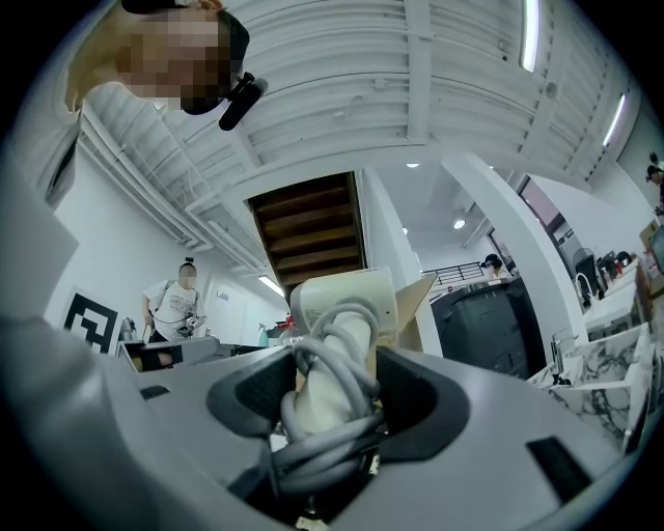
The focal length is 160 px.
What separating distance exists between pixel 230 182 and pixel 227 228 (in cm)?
81.5

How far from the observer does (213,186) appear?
4.985 feet

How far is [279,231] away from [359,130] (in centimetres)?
150.7

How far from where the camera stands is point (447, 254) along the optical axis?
223.45 inches

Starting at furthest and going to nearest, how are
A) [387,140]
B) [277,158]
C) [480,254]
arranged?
1. [480,254]
2. [277,158]
3. [387,140]

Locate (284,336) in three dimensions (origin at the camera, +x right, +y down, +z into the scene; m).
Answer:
(-0.260, 0.344, 0.749)

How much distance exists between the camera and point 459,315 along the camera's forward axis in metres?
0.73

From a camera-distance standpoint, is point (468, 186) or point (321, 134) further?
point (321, 134)

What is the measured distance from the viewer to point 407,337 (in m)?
0.85

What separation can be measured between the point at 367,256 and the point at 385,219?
1244mm

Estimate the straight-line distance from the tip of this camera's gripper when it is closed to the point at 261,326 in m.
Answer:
1.31

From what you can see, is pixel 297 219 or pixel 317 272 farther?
pixel 317 272

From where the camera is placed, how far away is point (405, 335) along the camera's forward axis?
0.88 m

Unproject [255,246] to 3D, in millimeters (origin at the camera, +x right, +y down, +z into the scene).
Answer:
(-1321, -388, 2416)

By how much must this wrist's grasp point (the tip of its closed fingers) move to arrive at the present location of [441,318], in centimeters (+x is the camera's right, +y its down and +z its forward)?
(63.8, 24.1, 70.3)

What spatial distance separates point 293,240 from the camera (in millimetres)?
2027

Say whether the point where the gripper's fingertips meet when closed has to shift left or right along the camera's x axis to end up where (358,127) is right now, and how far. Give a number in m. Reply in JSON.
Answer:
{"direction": "right", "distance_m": 0.235}

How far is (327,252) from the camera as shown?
2107 mm

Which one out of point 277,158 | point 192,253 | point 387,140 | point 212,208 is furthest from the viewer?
point 192,253

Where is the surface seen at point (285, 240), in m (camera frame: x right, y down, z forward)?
(-0.674, -0.403, 2.052)

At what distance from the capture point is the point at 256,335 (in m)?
3.28

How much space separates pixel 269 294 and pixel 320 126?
3.98 meters

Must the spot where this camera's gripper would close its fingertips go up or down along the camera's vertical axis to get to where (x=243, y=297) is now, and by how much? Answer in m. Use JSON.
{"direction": "down", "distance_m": 0.550}

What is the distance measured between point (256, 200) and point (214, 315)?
6.833 ft

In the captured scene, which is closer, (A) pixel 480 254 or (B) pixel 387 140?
(B) pixel 387 140

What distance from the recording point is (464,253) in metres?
5.55

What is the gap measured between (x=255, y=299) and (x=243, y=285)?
52.7 centimetres
